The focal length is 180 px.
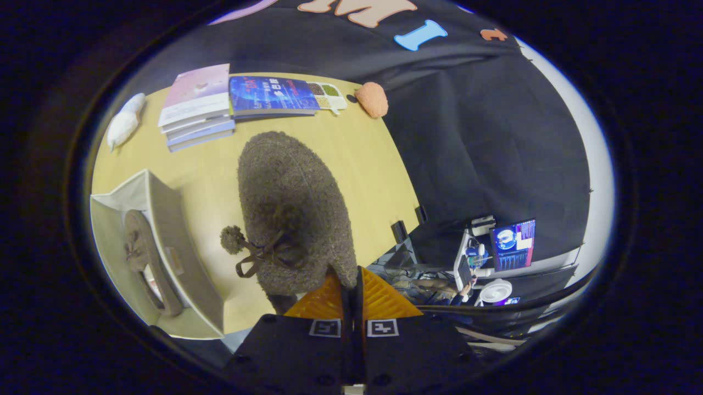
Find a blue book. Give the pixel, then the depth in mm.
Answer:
[272, 96], 344 mm

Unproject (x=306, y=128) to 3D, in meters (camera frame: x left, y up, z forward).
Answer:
(0.142, 0.252, 0.461)

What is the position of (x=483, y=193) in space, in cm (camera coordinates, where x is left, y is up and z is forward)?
(-80.1, 7.7, 92.8)

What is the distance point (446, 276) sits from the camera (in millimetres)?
1222

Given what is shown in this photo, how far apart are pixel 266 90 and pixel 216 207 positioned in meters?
0.355

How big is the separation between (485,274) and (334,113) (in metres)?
1.586

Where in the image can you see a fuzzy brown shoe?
(294, 203)

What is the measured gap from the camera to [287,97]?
0.380 metres

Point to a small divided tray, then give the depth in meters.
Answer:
(329, 96), 0.532 meters

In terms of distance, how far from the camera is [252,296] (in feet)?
0.906

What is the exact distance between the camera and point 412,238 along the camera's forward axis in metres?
1.638

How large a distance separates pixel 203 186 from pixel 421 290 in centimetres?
138.8

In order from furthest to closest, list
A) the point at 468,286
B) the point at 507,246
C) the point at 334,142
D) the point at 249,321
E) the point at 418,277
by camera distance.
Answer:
the point at 418,277 → the point at 468,286 → the point at 507,246 → the point at 334,142 → the point at 249,321

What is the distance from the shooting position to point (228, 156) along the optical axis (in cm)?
30.9

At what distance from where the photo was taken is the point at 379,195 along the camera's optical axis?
0.586 m

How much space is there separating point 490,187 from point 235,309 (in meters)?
1.292

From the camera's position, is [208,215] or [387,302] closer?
[387,302]

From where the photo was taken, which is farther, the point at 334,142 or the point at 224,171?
the point at 334,142

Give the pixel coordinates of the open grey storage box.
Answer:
(165, 219)

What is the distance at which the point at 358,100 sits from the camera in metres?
0.626

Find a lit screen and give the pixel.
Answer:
[513, 243]

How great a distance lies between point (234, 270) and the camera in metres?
0.270

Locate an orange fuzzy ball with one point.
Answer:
(372, 99)
